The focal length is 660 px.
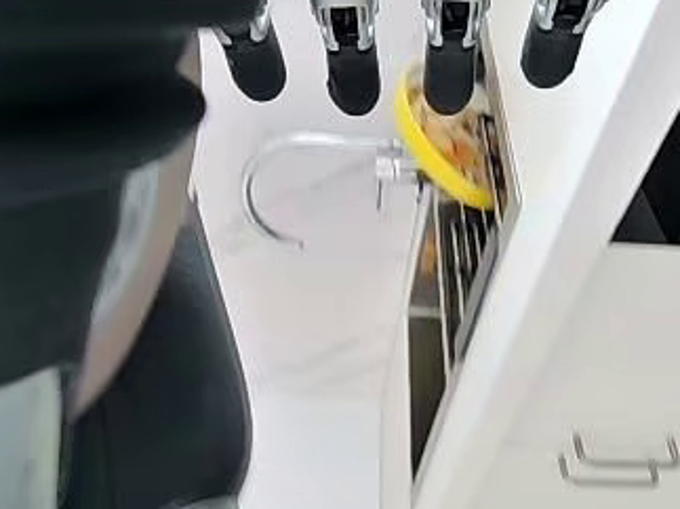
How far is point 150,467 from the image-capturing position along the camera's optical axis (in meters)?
0.148

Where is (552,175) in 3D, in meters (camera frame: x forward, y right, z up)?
(0.473, 0.156, 0.058)

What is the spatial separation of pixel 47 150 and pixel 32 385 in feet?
0.075

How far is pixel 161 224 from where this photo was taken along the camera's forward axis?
0.130 metres

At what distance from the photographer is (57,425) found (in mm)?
71

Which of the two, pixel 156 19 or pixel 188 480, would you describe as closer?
pixel 156 19

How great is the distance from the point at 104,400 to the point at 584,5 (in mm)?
129

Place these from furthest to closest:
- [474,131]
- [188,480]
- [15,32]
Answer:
[474,131] → [188,480] → [15,32]

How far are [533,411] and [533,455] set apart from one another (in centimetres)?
11.5

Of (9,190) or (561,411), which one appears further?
(561,411)

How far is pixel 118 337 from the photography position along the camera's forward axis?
14.3 centimetres

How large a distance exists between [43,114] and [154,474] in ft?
0.365

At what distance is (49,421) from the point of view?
0.068m

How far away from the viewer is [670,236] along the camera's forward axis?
468 millimetres

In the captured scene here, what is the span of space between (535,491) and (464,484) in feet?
0.445

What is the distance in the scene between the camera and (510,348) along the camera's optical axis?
1.899 feet

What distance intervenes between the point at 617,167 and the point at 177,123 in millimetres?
403

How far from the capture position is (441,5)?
0.137 metres

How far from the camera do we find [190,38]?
6.4 centimetres

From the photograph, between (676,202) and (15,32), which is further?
(676,202)

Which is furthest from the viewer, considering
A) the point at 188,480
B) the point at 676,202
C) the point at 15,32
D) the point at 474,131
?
the point at 474,131

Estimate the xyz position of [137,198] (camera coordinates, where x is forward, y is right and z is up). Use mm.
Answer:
(121, -36, 10)

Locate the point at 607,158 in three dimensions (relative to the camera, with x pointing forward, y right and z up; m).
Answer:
(0.409, 0.172, 0.061)
